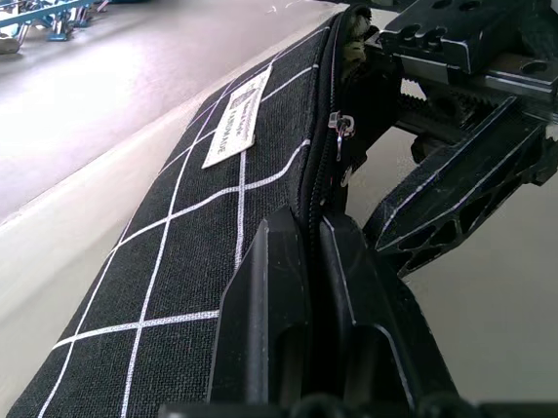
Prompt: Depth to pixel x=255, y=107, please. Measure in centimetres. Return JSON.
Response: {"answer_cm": 15.2}

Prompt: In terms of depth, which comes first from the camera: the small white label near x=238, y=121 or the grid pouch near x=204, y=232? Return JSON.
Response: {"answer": "grid pouch"}

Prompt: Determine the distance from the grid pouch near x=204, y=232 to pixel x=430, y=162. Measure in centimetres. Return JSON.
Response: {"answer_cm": 7.2}

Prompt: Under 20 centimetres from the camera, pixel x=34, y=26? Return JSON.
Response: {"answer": false}

